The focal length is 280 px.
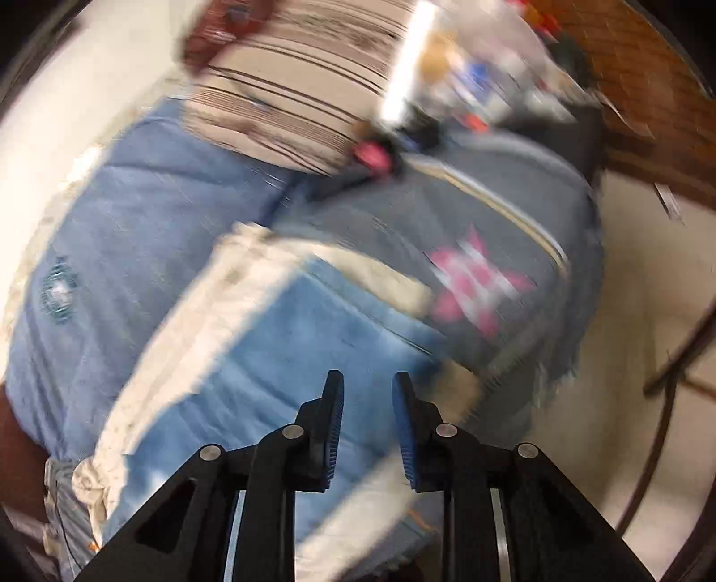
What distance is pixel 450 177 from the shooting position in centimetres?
28.0

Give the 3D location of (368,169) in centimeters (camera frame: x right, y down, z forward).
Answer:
(1.0, -20.4, 38.0)

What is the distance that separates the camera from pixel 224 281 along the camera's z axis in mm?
405

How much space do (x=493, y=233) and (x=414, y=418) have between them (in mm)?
196

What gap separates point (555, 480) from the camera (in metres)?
0.051

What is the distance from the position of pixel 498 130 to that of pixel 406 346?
1.010 ft

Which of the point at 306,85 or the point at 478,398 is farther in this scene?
the point at 306,85

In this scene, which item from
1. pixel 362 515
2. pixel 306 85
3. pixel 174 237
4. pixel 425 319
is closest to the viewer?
pixel 362 515

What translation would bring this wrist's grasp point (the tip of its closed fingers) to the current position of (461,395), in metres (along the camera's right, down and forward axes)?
(0.066, 0.024, 0.043)

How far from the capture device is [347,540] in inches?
5.74

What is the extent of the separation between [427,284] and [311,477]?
0.187 meters

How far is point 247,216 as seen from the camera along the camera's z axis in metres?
0.507

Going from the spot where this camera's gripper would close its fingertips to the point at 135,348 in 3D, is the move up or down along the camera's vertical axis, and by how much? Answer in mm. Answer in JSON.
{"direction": "down", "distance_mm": 57}

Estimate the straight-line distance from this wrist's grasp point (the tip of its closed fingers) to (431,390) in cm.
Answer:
6.5

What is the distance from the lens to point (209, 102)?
0.925ft

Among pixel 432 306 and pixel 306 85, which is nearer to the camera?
pixel 432 306

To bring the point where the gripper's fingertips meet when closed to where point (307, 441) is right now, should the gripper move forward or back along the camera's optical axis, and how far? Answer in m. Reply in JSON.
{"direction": "back", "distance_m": 0.051}

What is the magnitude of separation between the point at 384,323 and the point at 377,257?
0.091 meters

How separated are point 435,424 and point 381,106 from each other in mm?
426

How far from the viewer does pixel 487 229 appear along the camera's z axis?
226 mm

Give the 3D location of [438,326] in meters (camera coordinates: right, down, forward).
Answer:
(0.059, 0.016, 0.206)

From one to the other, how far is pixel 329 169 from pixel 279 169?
0.186m

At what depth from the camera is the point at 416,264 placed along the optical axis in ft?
0.793

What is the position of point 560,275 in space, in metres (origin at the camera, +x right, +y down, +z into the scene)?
(0.167, -0.026, 0.190)

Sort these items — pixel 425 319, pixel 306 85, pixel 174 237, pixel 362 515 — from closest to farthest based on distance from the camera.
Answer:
pixel 362 515 < pixel 425 319 < pixel 306 85 < pixel 174 237

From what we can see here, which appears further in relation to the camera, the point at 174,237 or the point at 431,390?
the point at 174,237

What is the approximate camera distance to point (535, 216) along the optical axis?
0.694 ft
